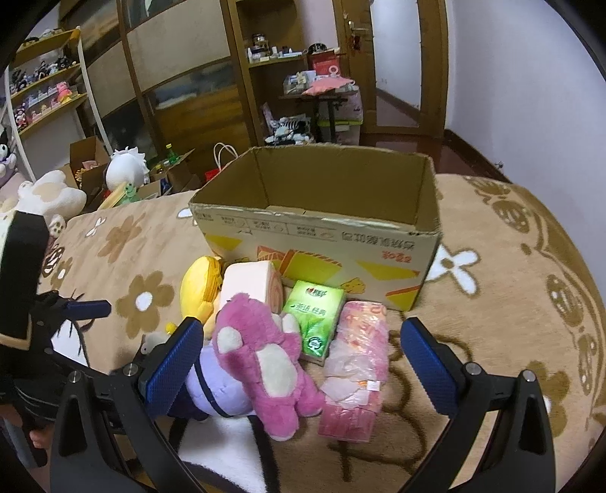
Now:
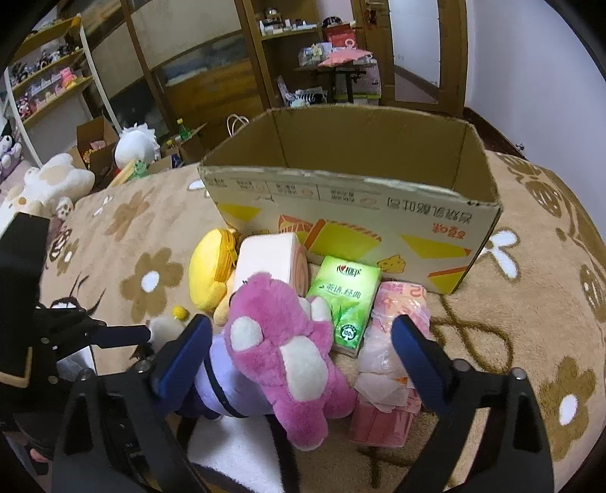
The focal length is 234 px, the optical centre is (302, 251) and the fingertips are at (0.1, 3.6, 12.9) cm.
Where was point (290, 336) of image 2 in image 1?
[264, 343]
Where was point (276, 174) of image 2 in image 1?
[253, 213]
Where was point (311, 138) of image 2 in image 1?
[288, 174]
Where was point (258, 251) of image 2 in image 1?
[239, 275]
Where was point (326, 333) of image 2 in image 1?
[295, 343]
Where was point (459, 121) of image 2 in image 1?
[419, 155]
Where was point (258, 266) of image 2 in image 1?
[239, 288]
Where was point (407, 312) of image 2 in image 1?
[367, 326]
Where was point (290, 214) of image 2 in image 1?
[266, 245]
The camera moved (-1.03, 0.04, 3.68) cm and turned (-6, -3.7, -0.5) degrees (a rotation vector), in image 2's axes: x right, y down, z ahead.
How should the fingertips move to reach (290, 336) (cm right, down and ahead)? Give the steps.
Same point in image 1: (264, 343)
Lens distortion: too large to triangulate
Depth ≈ 12.6 cm
Right of the camera ≈ -0.6 cm
Down from the camera ≈ 4.8 cm
Offset = (right, down, depth) - fingertips = (-0.6, 4.8, 12.6) - (0.1, 3.6, 12.9) = (-0.7, 1.2, -0.3) cm
Would closing now pinch that exact spot? maybe
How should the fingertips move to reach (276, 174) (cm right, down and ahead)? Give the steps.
Same point in image 1: (253, 213)
Lens distortion: too large to triangulate
Depth ≈ 15.3 cm
Right of the camera ≈ -1.8 cm
Down from the camera ≈ -5.3 cm
Offset = (right, down, depth) - fingertips = (-1.8, -5.3, 15.3) - (0.1, 3.6, 12.9) = (-1.9, -8.9, 2.4) cm
Would closing now pinch that exact spot? no
